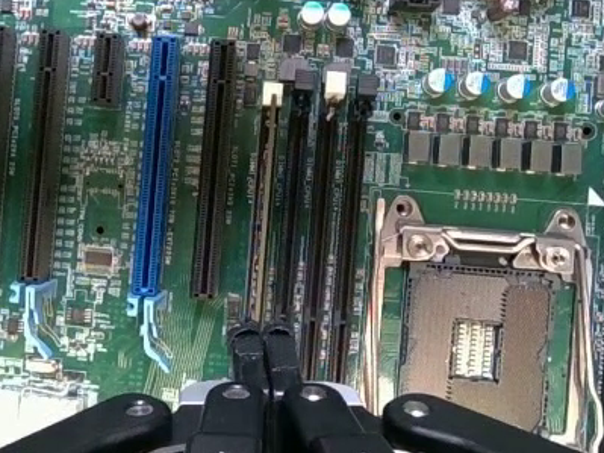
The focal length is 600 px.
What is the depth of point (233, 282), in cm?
21.2
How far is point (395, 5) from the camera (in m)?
0.206
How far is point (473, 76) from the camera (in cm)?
20.1
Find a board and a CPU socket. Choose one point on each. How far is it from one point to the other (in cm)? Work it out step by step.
Board: at (94, 187), depth ≈ 21.6 cm
CPU socket: at (473, 323), depth ≈ 20.5 cm
Gap in the image plane ≈ 14.1 cm
Depth gap = 21.6 − 20.5 = 1.1 cm
Straight-line distance = √(gap in the image plane² + depth gap²) = √(14.1² + 1.1²) = 14.1 cm
